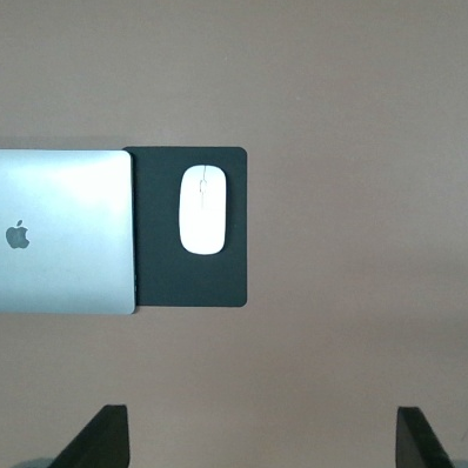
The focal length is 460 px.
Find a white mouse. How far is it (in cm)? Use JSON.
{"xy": [202, 209], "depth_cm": 57.6}
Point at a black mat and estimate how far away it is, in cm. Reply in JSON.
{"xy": [193, 282], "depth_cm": 60.0}
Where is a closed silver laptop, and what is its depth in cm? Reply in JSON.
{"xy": [22, 233], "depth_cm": 58.3}
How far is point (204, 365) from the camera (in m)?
0.612
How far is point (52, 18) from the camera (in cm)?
56.2
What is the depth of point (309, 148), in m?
0.581
